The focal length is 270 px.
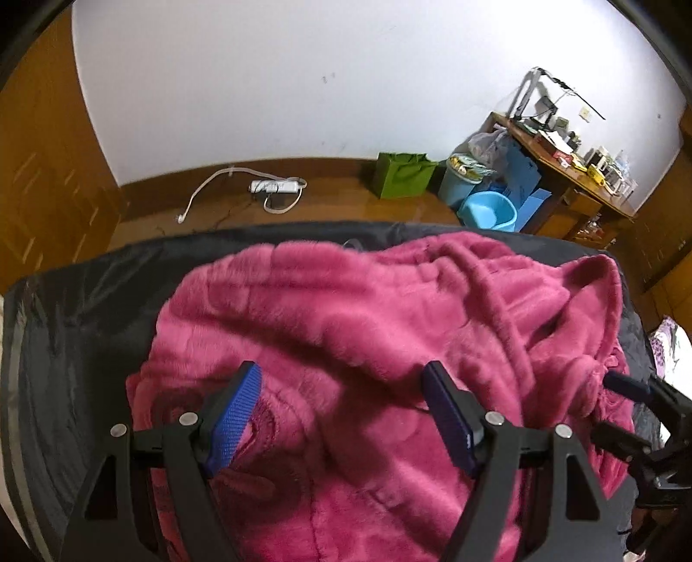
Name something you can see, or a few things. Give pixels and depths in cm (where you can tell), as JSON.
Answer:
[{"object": "green bag", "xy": [402, 174], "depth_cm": 132.2}, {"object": "cluttered desk", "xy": [570, 159]}, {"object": "white power strip", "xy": [274, 186], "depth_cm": 125.7}, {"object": "blue basin", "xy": [488, 212], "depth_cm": 133.3}, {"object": "fluffy magenta garment", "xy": [368, 328]}, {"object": "black sheet", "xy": [73, 311]}]

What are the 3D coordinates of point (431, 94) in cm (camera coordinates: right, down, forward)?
(41.9, -93.7, 98.9)

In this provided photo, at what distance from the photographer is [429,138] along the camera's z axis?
1.225 metres

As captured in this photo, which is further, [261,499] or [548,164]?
[548,164]

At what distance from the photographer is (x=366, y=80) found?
2.995 feet

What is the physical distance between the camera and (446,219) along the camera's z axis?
141.8cm

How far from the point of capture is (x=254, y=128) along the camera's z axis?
3.408 feet

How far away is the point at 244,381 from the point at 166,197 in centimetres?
151.2

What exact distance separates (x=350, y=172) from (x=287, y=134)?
1.408 ft

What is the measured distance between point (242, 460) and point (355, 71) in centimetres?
127.8

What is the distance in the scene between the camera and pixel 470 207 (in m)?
1.339

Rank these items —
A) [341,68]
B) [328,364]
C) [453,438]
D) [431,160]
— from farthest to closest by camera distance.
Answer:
[431,160], [341,68], [328,364], [453,438]

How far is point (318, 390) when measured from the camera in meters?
0.113

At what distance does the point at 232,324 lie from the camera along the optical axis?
0.125 meters

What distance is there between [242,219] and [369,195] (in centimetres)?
68.4

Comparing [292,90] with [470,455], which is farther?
[292,90]

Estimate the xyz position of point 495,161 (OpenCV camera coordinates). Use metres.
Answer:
(0.828, -0.696, 1.176)

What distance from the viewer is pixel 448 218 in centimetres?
142.3
